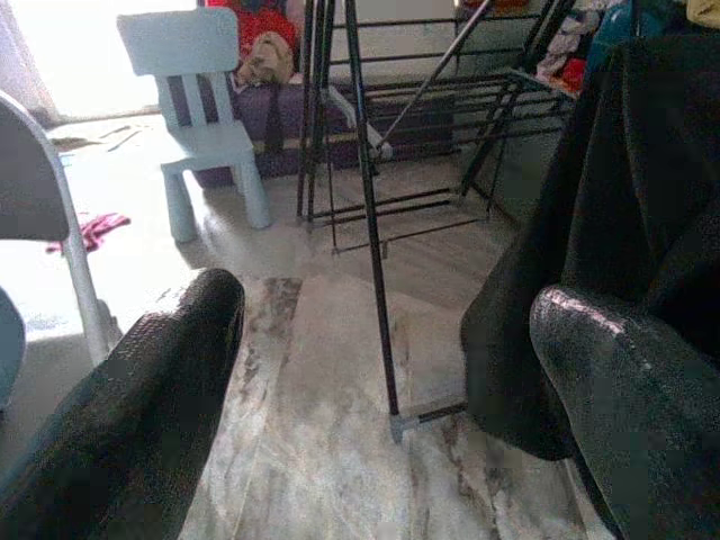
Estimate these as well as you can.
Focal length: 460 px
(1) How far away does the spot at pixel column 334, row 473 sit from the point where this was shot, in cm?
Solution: Around 84.4 centimeters.
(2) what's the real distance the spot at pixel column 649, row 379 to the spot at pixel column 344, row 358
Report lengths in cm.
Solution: Around 101.2 centimeters.
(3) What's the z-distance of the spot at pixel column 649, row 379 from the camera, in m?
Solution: Around 0.066 meters.
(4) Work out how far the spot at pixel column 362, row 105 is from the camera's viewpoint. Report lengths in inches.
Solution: Around 27.5 inches.
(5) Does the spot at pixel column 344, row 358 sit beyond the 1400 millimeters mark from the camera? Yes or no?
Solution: No.
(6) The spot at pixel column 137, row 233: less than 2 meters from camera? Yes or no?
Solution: Yes.
